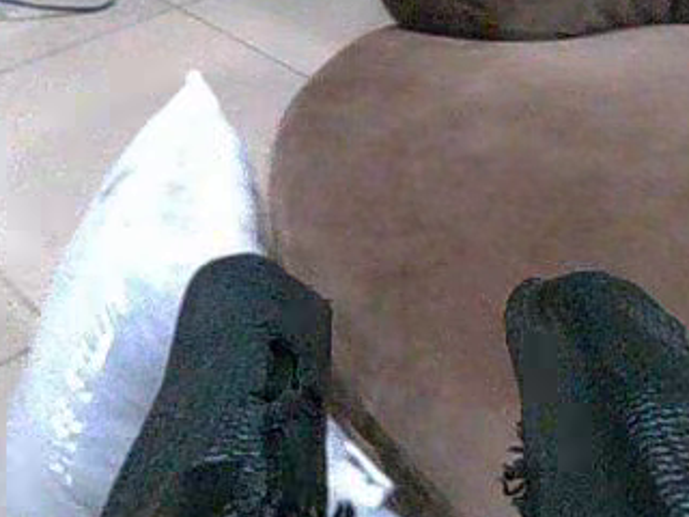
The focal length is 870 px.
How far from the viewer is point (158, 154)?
0.550 m

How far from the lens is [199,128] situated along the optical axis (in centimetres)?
57.4

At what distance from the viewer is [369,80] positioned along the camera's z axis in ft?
1.900

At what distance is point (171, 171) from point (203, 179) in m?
0.022

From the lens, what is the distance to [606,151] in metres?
0.468

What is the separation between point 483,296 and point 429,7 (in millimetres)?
294

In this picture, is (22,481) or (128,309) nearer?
(128,309)

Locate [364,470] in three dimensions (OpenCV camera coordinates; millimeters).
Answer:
(9, 96, 396)

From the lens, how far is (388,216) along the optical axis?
1.495 feet

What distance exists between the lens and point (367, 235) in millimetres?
451

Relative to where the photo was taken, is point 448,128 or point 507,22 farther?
point 507,22

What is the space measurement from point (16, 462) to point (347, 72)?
343 millimetres

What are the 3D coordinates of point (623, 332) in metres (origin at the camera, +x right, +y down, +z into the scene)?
(0.025, 0.007, 0.078)

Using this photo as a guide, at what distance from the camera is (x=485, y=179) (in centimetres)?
45.8

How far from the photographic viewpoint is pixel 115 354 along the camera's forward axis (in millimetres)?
463

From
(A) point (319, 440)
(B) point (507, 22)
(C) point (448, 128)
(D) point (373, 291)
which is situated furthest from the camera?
(B) point (507, 22)

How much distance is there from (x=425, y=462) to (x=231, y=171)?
253 mm

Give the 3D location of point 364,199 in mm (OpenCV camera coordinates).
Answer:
(11, -32, 473)

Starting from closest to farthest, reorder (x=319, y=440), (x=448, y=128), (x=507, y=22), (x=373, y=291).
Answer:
(x=319, y=440), (x=373, y=291), (x=448, y=128), (x=507, y=22)

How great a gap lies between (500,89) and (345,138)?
0.103 m

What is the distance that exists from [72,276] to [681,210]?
34.3 cm

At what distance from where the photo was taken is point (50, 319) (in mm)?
536

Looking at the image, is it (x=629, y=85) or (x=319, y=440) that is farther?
(x=629, y=85)
